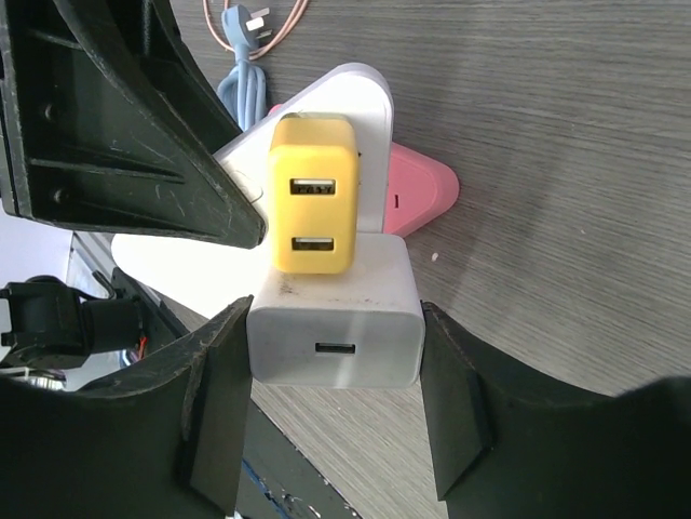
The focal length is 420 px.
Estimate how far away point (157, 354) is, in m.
0.09
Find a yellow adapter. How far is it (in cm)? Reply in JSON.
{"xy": [313, 156], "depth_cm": 11.5}
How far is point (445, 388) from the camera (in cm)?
10.2
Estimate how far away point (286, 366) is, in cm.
12.7
